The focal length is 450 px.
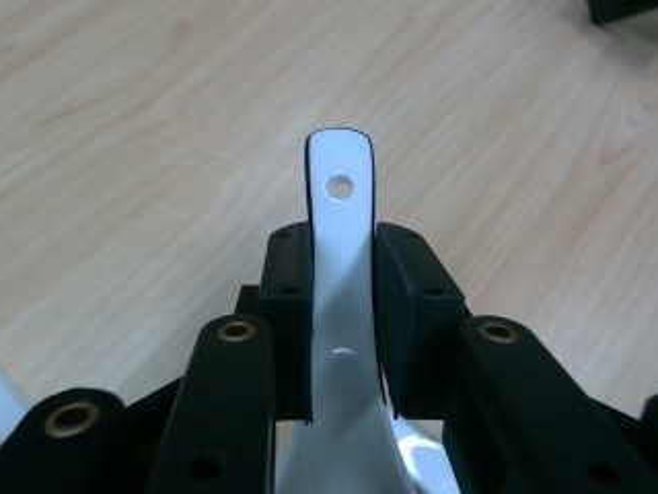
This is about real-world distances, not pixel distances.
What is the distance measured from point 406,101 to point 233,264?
0.410ft

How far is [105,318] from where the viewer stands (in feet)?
0.593

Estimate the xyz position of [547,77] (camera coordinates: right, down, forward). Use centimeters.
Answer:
(11.9, -9.2, 25.0)

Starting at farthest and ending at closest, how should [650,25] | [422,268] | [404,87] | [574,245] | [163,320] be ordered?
[650,25] > [404,87] > [574,245] > [163,320] > [422,268]

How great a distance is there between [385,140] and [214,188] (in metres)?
0.088

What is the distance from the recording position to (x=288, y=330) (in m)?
0.076

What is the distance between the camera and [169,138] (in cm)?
21.8

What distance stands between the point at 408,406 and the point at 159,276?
141mm

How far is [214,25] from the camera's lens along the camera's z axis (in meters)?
0.250

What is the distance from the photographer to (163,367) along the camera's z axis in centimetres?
17.5

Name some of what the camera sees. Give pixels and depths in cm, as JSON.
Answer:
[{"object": "spoon handle", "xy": [340, 221], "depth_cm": 9.9}]

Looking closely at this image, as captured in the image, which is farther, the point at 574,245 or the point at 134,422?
the point at 574,245

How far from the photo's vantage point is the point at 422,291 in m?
0.075

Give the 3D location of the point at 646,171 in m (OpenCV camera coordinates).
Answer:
(0.156, -0.037, 0.229)

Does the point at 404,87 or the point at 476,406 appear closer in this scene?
the point at 476,406

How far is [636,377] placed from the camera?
7.40 inches

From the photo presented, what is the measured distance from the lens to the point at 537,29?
0.265 m

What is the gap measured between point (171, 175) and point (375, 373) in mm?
158
